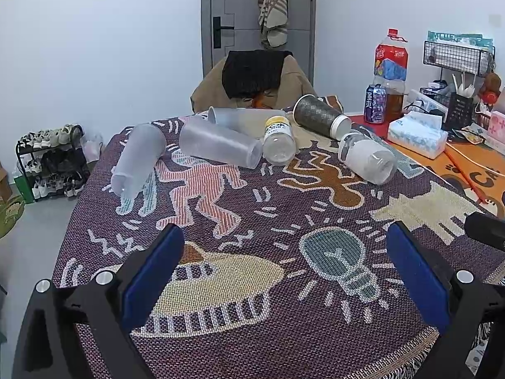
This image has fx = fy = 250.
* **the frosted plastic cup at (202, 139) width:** 6.8 cm.
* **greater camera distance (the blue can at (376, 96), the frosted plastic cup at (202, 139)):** The blue can.
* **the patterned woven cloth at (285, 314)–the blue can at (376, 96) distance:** 64.0 cm.
